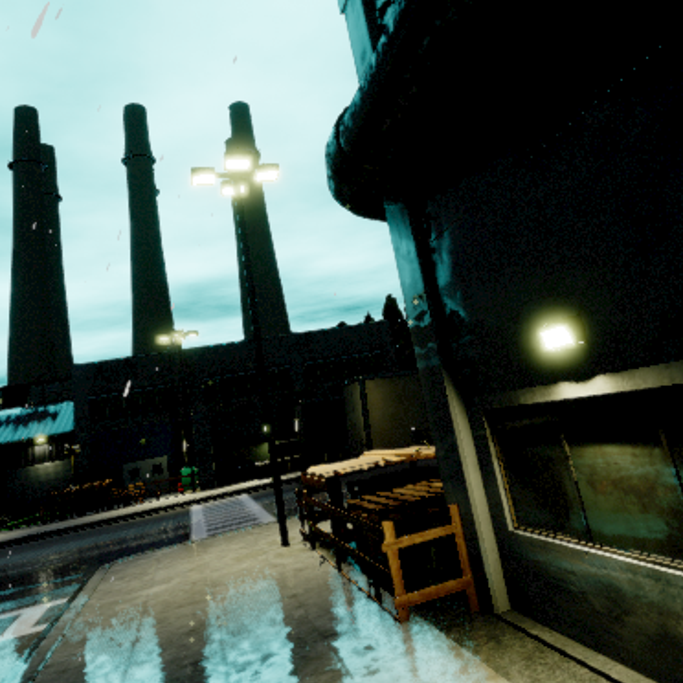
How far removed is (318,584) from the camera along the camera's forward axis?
1110cm

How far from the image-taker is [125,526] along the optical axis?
3010 centimetres

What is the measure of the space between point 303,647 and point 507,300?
5112 millimetres

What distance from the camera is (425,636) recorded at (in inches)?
304

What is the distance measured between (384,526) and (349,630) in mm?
1361

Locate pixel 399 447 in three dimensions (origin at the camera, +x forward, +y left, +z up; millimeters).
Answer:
(21240, -2066, -3469)

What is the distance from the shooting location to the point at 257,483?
118 feet

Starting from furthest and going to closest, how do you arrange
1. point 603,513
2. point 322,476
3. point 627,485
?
point 322,476, point 603,513, point 627,485

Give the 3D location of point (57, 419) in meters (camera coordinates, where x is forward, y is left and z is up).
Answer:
(48.18, 21.85, -5.55)

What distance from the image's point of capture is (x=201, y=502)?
111 feet

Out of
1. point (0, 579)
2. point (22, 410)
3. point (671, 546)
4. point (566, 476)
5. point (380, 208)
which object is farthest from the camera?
point (22, 410)

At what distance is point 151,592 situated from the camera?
13304 millimetres

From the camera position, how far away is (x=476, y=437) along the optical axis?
27.4 feet

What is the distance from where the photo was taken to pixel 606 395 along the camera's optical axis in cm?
564

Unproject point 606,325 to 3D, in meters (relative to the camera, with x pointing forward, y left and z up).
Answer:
(5.36, -2.45, 0.17)

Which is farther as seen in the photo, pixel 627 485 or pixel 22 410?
pixel 22 410

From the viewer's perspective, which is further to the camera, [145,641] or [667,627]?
[145,641]

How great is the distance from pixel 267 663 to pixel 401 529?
3689mm

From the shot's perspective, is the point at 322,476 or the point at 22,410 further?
the point at 22,410

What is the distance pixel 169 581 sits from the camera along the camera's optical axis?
14.0m

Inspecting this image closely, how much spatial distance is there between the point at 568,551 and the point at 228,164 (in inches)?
491

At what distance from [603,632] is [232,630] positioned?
5.46 metres

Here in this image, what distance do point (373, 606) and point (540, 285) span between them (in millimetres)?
5546
